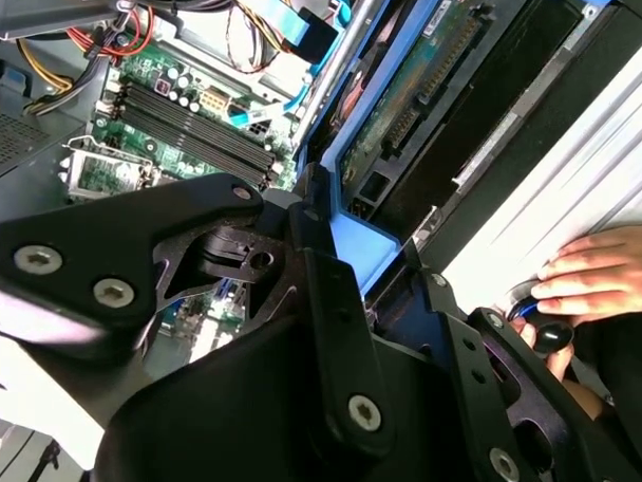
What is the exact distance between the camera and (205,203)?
0.097 m

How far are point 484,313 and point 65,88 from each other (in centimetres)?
32.8

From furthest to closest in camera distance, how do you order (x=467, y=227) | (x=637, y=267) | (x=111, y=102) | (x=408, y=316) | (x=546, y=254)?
(x=546, y=254) → (x=637, y=267) → (x=111, y=102) → (x=467, y=227) → (x=408, y=316)

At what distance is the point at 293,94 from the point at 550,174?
0.246 metres

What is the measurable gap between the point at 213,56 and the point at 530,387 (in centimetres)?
31.8

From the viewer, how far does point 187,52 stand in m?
0.323

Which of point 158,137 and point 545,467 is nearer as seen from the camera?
point 545,467

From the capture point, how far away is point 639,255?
1.245 feet

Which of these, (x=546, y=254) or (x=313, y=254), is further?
(x=546, y=254)

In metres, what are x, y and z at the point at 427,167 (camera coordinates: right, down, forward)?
(0.033, -0.023, 0.128)

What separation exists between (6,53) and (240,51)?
0.188 meters

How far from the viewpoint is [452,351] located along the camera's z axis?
0.302ft

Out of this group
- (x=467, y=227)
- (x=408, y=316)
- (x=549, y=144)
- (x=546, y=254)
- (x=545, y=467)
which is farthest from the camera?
(x=546, y=254)

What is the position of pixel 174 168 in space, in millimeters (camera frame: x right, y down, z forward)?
(-130, -64, 370)

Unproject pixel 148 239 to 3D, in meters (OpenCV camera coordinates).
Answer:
(-0.033, 0.000, 0.079)

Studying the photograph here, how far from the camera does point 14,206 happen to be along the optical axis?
30.4cm

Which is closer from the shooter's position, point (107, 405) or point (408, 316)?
point (107, 405)

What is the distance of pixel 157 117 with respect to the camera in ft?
1.118

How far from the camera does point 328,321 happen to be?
0.261 feet

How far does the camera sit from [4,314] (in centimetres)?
6.1

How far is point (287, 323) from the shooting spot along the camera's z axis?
8.4 cm

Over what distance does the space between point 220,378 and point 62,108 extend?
37.6 cm

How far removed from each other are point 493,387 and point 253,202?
2.76 inches
